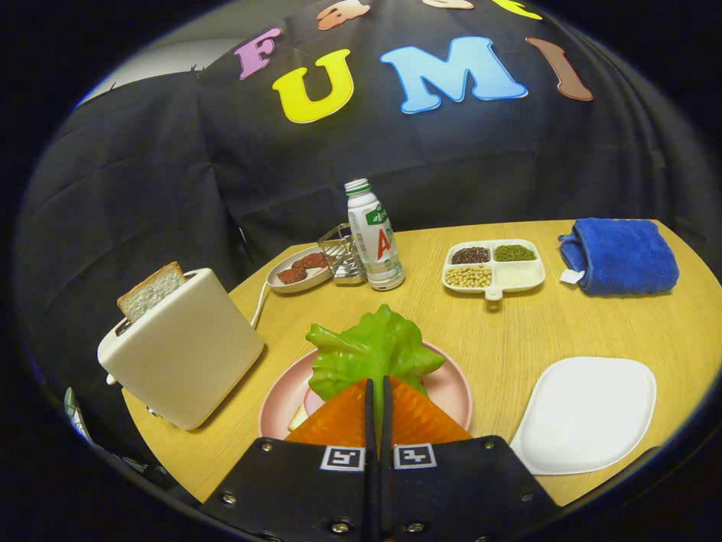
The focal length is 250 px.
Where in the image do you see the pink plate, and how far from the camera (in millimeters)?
[451,389], 189 millimeters

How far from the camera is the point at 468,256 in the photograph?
398 millimetres

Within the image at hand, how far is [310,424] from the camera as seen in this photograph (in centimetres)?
8.8

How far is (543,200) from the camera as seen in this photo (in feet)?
1.68

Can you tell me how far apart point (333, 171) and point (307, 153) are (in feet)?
0.41

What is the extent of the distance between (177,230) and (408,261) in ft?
3.01

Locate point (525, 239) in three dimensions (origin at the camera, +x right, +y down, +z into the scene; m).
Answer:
(0.319, -0.075, 0.412)

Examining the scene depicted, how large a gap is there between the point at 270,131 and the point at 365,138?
385 mm

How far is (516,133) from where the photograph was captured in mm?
451

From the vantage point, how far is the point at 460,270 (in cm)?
36.2

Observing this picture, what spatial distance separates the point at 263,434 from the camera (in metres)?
0.17

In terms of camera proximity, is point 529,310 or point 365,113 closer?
point 529,310

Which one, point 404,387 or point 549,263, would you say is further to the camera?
point 549,263

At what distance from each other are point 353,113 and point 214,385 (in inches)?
31.58

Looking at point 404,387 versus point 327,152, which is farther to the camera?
point 327,152

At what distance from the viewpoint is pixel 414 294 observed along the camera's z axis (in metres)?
0.38

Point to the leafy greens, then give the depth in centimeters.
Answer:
(373, 349), 16.3 centimeters

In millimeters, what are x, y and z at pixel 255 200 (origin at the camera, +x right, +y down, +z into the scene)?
(-428, -325, 919)

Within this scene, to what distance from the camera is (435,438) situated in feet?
0.24
